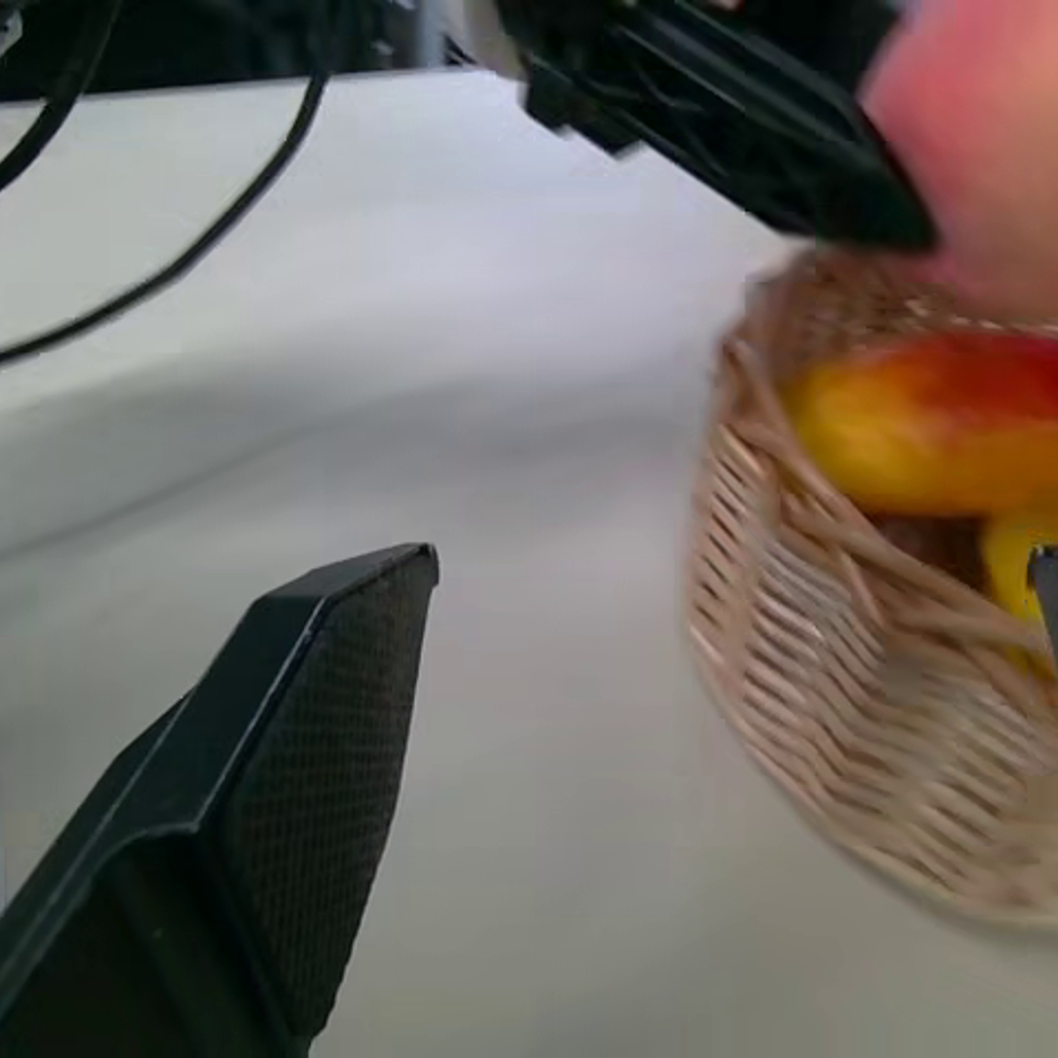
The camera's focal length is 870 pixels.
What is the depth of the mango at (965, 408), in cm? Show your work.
Physical size ≈ 4.9 cm
Edge pixels: (965, 331), (965, 514)
Apparent size = 514 − 331 = 183 px
Distance from the camera = focal length × physical size ÷ apparent size = 870 × 4.9 ÷ 183 = 23.3 cm
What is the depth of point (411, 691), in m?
0.092
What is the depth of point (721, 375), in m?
0.217
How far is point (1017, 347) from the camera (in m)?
0.231
